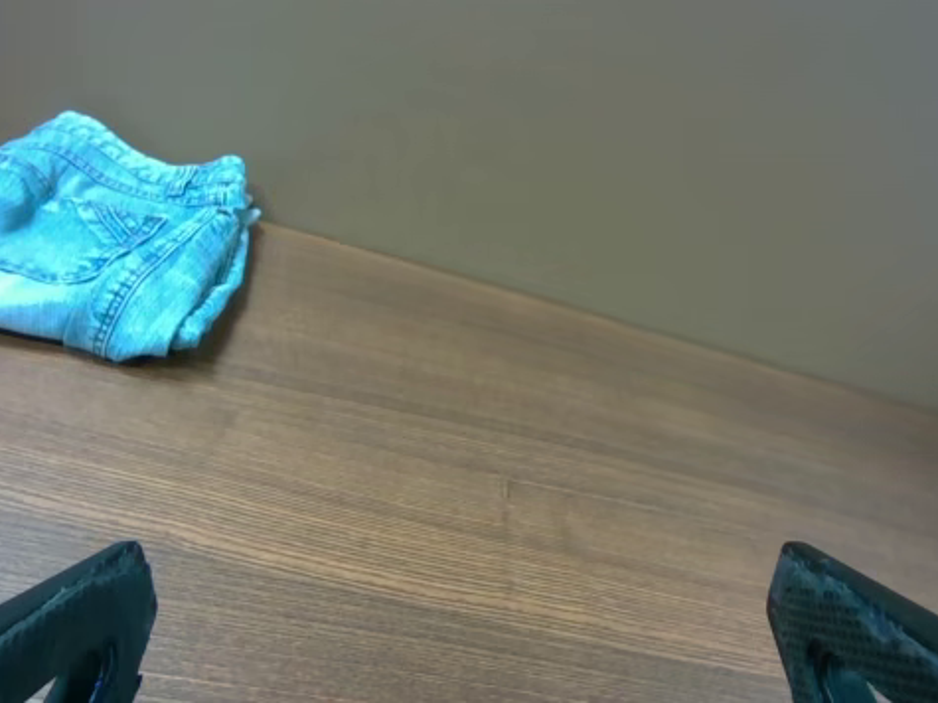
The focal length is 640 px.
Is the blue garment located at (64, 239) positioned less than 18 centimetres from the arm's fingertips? no
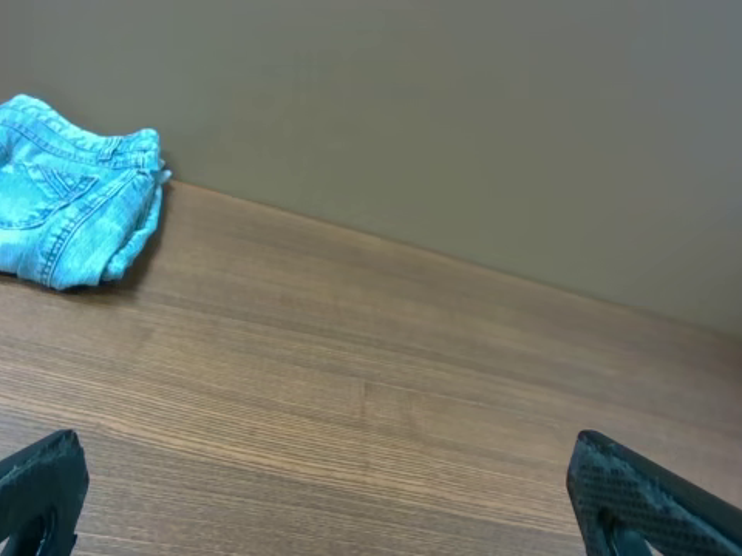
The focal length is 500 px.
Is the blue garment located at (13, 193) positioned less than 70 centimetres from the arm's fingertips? yes
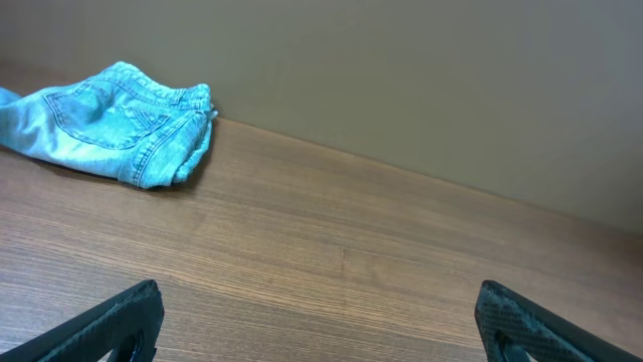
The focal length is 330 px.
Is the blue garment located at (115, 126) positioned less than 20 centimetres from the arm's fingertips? no
